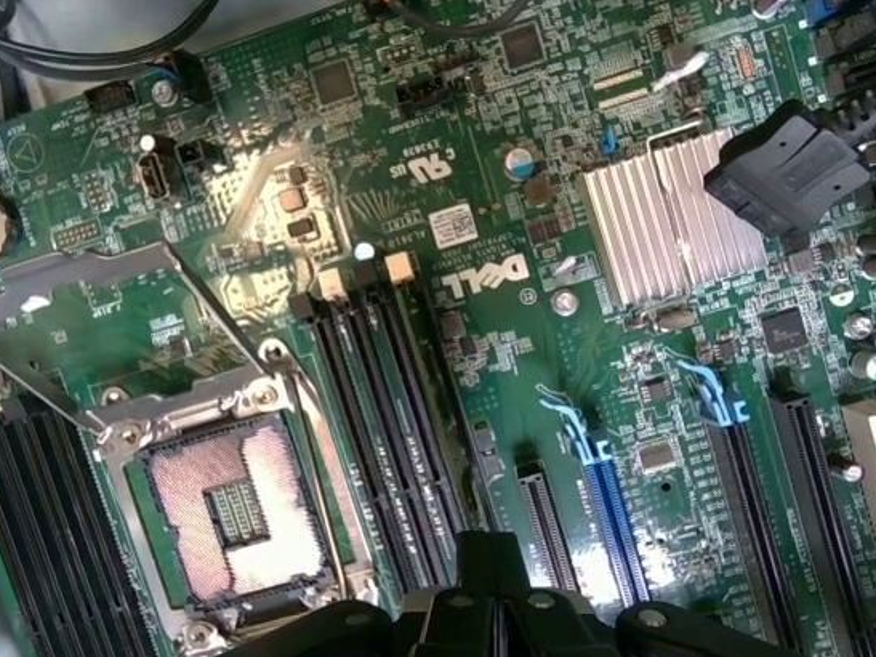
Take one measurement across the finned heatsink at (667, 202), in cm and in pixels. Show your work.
Real size ≈ 4.3 cm
Edge pixels: (652, 149), (693, 289)
Size in the image = √((693 - 652)² + (289 - 149)²) = 146 px
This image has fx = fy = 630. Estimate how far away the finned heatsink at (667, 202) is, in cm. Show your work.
Distance = focal length × real size / size in the image = 630 × 4.3 / 146 = 18.6 cm
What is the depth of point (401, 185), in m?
0.197
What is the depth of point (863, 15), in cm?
17.0
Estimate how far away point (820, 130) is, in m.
0.118
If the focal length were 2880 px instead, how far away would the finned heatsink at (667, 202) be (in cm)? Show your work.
Distance = focal length × real size / size in the image = 2880 × 4.3 / 146 = 84.8 cm
